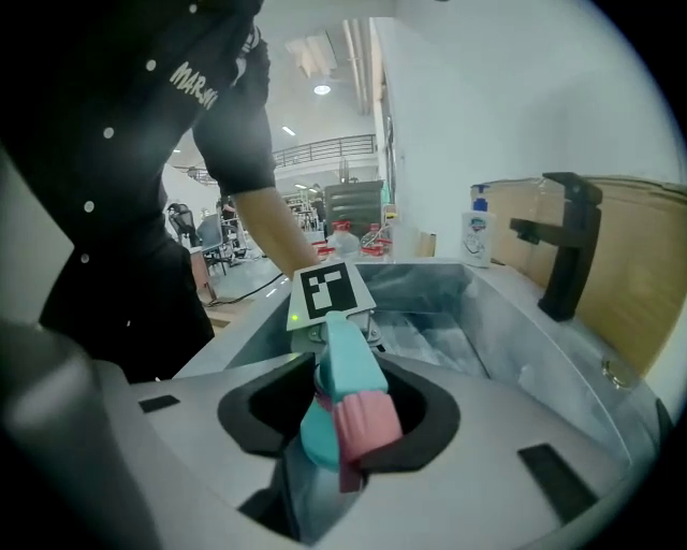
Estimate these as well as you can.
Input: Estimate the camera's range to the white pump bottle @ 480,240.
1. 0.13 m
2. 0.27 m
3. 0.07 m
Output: 2.
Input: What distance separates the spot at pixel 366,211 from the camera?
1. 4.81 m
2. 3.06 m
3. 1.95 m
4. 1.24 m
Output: 4.
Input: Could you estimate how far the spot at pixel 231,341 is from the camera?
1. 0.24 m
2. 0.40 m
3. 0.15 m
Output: 3.
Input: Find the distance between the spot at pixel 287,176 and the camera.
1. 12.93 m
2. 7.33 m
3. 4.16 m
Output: 3.
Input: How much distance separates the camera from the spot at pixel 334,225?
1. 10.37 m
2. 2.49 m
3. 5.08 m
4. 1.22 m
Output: 4.
